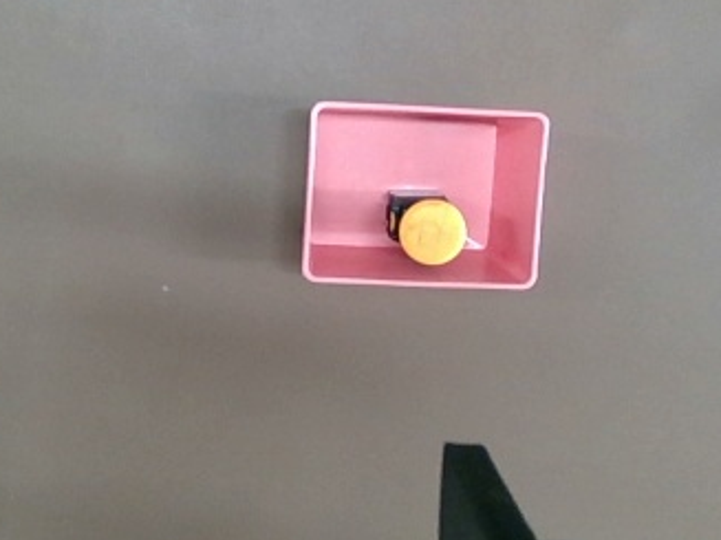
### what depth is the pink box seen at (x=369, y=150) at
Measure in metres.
0.576 metres

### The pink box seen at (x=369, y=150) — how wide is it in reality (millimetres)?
151 millimetres

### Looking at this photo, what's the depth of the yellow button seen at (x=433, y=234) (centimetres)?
49.7 centimetres

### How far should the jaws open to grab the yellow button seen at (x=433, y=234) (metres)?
0.039 metres

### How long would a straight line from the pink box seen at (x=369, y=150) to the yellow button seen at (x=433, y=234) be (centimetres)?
9.7 centimetres

